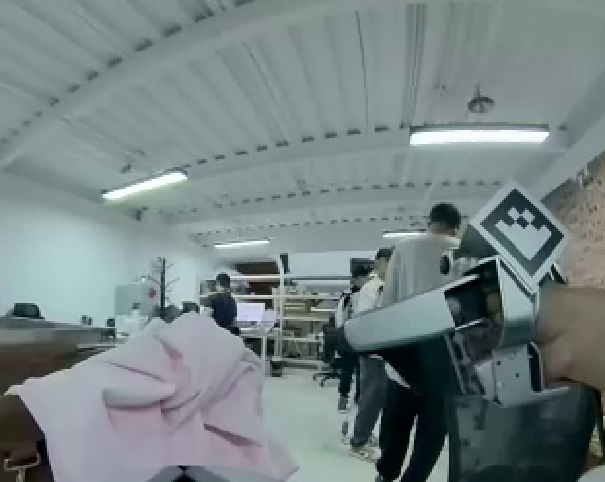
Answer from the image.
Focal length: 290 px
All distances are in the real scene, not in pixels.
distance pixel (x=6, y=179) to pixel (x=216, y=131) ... 2.46 metres.
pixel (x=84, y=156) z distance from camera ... 2.76 metres.
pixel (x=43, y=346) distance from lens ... 0.34 metres.
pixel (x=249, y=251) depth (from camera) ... 5.56 metres.
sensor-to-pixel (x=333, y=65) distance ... 2.27 metres.
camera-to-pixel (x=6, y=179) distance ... 2.27 metres.
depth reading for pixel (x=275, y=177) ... 4.20 metres.
